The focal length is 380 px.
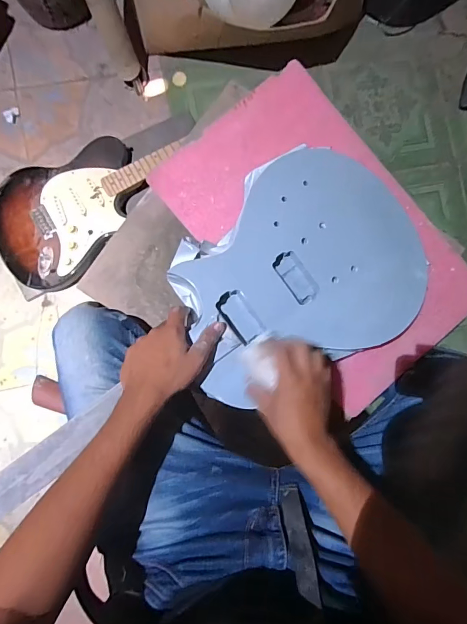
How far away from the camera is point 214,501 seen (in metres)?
0.47

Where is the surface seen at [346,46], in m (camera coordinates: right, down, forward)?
(0.338, -0.769, 1.140)

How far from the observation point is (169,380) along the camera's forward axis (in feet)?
1.51

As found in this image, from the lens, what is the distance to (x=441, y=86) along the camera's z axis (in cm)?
111.4

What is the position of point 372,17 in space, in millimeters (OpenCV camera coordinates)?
(413, -853, 1141)

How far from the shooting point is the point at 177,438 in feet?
1.64

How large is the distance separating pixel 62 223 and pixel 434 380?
940mm

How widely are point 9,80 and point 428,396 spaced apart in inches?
50.87

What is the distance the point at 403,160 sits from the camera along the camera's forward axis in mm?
1094

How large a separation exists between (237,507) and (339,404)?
0.813ft

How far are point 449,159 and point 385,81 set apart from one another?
0.973 ft

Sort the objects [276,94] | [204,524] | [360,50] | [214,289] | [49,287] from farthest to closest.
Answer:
[360,50] → [49,287] → [276,94] → [214,289] → [204,524]

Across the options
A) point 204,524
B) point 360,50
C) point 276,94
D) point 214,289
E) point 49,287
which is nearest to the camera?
point 204,524

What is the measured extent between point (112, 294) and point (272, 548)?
45.7 centimetres

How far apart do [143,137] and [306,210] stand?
2.372 ft

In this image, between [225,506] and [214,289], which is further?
[214,289]

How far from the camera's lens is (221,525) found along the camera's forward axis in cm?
45.3

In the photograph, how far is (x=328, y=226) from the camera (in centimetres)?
57.6

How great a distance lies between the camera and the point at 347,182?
1.951 ft

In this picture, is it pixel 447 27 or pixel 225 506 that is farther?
pixel 447 27

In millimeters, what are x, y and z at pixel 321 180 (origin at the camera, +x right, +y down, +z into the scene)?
(139, -200, 592)

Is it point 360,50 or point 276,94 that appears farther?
point 360,50

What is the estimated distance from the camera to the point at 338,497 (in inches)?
15.57
